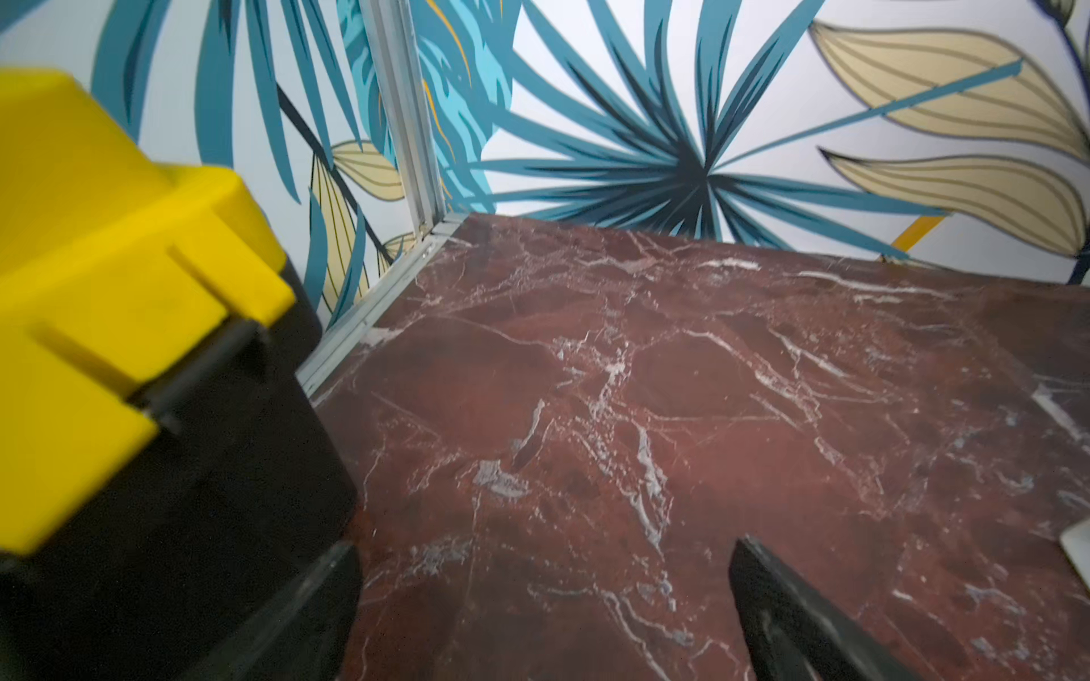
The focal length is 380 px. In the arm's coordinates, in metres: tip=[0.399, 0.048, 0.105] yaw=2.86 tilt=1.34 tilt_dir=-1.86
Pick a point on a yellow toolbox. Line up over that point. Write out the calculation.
Yellow toolbox: pixel (117, 265)
Going straight down, the gripper lands at: (537, 658)
Gap right in the image ≈ -0.088 m
Gap up in the image ≈ 0.028 m
Image right, in the arm's axes = (cos(yaw), sin(yaw)) = (cos(2.86), sin(2.86)) = (-0.961, 0.278)
Image up, in the arm's axes = (-sin(yaw), cos(yaw)) = (-0.278, -0.961)
Move = gap right × image right + gap up × image up = -0.088 × (-0.961, 0.278) + 0.028 × (-0.278, -0.961) = (0.077, -0.051) m
New position = tip + move = (0.399, 0.048) + (0.077, -0.051) = (0.476, -0.003) m
Distance to move = √(0.077² + (-0.051)²) = 0.092 m
Lined up already (within 0.02 m)? 0.092 ≥ 0.02, so no
